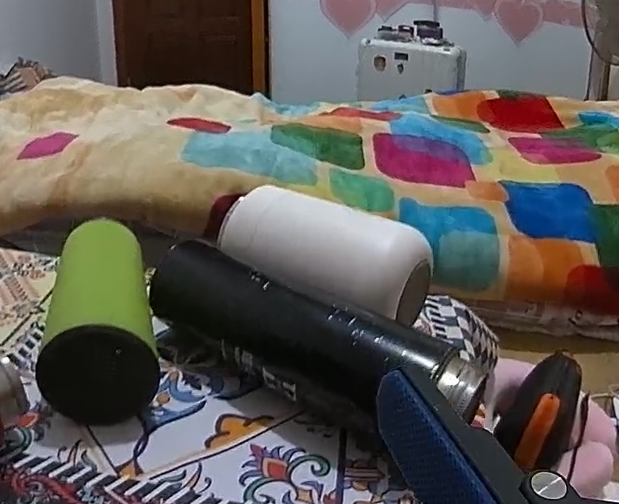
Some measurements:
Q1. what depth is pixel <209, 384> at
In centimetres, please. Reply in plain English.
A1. Looks like 30.8 cm.

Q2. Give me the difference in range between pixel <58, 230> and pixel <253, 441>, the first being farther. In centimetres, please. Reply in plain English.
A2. By about 37.8 cm.

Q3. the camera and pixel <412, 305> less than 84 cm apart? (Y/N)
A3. Y

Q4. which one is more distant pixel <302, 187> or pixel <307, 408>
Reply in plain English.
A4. Pixel <302, 187>, it's more distant.

